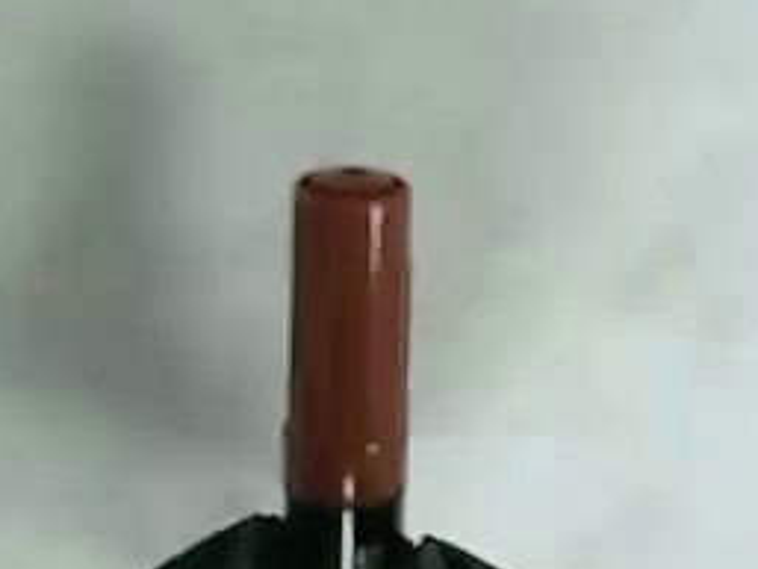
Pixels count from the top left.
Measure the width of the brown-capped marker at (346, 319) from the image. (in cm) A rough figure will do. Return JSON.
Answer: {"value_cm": 1}
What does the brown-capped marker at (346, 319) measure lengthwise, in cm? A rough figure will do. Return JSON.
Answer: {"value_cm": 3}
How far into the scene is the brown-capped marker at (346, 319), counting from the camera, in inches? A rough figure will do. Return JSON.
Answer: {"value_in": 5}
